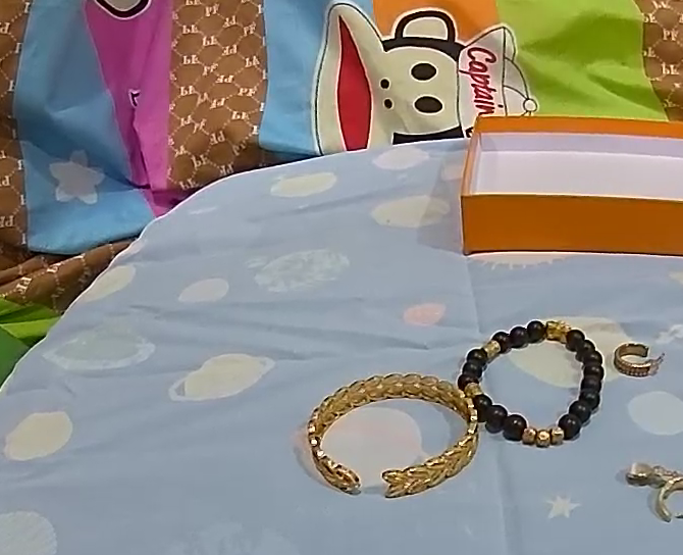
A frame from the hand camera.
The surface at 37,448 is at a depth of 0.245 meters.
The surface at 602,271 is at a depth of 0.295 meters.
The surface at 303,216 is at a depth of 0.423 meters.
